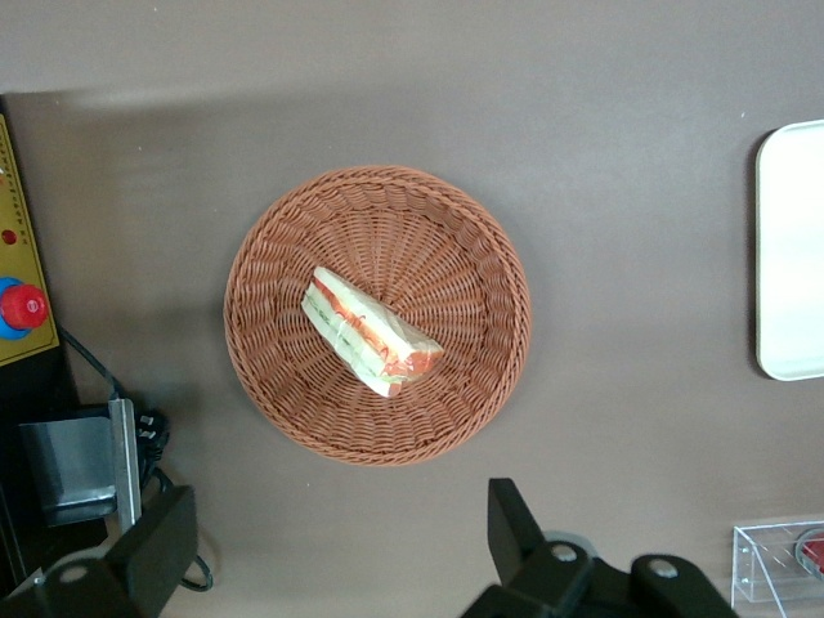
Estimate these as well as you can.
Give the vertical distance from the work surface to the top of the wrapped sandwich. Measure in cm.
Around 12.8 cm
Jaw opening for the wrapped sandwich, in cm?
Around 6.1 cm
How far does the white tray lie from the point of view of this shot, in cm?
Around 50.7 cm
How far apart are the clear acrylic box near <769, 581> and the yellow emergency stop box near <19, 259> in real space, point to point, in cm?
Around 89.3 cm
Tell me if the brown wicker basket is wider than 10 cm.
Yes
